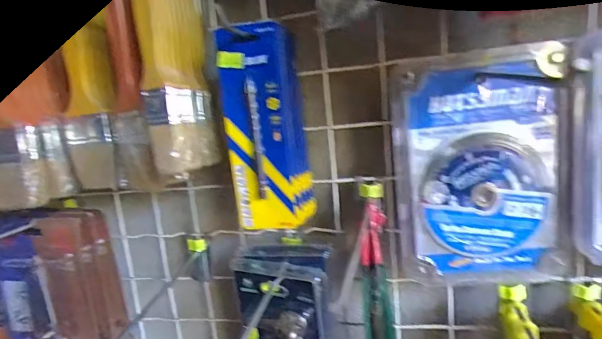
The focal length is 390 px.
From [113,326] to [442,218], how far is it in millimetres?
366

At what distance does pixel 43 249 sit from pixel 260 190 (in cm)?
27.3

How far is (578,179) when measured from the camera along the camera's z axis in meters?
0.308

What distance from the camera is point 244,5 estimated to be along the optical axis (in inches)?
15.80

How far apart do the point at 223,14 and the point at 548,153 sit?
12.54 inches

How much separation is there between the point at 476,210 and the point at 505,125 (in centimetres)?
7.4

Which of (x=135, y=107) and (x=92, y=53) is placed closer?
(x=135, y=107)

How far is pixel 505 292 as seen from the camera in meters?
0.356

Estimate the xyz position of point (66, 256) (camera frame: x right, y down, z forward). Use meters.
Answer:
(-0.240, 0.089, 0.397)

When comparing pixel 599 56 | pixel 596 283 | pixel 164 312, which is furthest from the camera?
pixel 164 312

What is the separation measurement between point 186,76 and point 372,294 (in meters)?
0.244

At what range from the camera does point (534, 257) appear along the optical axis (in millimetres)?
334

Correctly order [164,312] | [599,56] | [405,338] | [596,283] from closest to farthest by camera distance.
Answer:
1. [599,56]
2. [596,283]
3. [405,338]
4. [164,312]

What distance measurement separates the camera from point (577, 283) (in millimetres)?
346

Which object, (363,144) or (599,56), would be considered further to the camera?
(363,144)

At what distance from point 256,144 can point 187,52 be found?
3.98 inches

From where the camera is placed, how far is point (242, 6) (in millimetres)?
400

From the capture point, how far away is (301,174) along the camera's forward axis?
1.117 feet

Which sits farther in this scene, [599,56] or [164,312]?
[164,312]

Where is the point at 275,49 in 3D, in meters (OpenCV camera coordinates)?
(-0.020, -0.096, 0.310)

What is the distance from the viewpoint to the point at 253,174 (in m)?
0.331

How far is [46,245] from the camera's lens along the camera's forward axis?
41.4 centimetres

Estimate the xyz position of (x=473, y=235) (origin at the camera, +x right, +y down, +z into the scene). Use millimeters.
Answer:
(148, 57, 333)
